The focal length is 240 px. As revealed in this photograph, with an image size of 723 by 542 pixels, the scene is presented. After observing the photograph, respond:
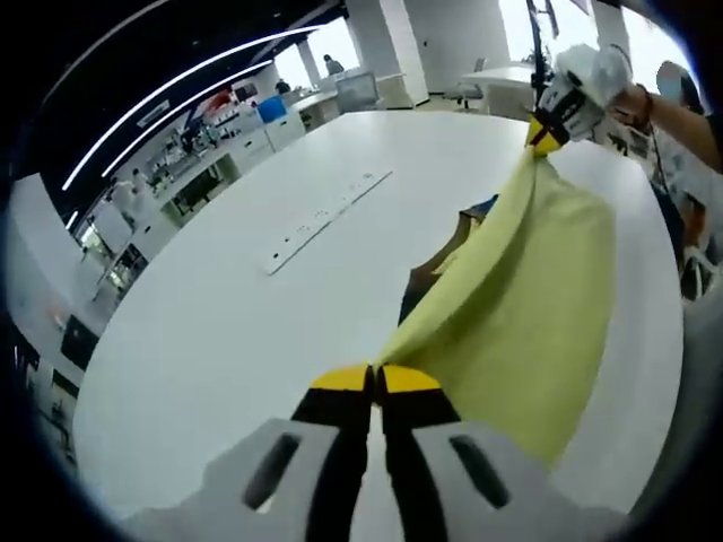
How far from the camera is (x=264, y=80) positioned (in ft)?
14.064

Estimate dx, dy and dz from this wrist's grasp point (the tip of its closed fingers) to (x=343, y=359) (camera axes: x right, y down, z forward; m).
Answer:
(-0.024, 0.039, 0.095)

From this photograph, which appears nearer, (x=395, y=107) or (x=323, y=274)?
(x=323, y=274)

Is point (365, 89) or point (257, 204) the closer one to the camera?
point (257, 204)

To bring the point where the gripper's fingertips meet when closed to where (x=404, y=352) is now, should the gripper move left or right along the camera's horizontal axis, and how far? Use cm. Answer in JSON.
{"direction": "right", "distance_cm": 2.2}

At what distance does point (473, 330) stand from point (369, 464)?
0.143 metres

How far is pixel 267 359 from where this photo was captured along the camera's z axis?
0.239 m

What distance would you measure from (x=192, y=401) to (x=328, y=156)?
0.622 metres

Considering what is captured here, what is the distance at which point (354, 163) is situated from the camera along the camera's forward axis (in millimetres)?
512

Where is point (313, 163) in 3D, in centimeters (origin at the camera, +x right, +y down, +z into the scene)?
(-15.6, -28.1, 58.5)

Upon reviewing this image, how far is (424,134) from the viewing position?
537mm

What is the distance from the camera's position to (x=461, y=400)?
5.89 inches

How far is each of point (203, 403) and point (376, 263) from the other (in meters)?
0.297

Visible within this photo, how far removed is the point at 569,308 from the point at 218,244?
0.607 metres

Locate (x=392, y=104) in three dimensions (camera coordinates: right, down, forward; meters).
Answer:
(0.350, -2.726, 3.303)

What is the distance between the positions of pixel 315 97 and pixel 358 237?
3190 millimetres

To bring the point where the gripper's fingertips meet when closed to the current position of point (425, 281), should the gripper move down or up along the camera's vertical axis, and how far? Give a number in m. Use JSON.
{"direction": "up", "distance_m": 0.035}

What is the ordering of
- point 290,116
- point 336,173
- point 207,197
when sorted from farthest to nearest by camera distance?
point 207,197 > point 290,116 > point 336,173

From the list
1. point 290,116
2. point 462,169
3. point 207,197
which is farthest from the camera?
point 207,197

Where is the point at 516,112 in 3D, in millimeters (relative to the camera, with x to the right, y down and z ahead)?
(1275, -1363, 1468)

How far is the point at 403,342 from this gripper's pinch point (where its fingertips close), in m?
0.024

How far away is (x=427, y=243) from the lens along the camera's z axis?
29.1 cm

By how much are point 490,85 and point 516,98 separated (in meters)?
0.254

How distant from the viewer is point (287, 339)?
0.252 metres

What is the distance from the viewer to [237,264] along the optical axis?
37.8cm

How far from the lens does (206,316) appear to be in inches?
12.39

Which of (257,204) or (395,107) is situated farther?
(395,107)
